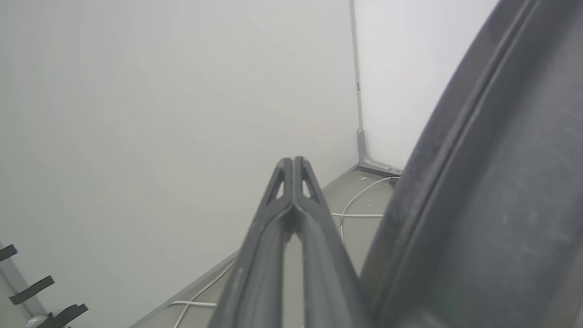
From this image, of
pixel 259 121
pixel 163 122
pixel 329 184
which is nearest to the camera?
pixel 163 122

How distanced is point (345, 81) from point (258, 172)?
0.587 m

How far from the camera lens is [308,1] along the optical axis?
93.8 cm

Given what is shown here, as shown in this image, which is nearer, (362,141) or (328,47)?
(328,47)

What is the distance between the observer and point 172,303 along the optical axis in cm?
93.4

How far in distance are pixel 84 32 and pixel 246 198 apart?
66.7 cm

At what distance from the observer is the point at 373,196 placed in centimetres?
123.1

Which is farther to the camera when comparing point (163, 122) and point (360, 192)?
point (360, 192)

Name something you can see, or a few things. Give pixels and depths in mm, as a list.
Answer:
- pale wall [149, 99]: 700 mm

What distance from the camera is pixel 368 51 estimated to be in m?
1.109

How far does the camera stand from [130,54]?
0.646 m

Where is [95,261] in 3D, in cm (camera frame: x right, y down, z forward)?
(-52.0, 25.8, 68.8)

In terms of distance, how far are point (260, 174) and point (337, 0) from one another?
791mm

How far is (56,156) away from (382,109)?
115.8 centimetres

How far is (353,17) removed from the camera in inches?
42.96

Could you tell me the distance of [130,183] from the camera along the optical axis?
724 millimetres

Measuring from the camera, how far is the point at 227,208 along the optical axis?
92.8 centimetres

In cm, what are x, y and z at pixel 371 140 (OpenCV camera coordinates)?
(40.5, -12.2, 128.9)
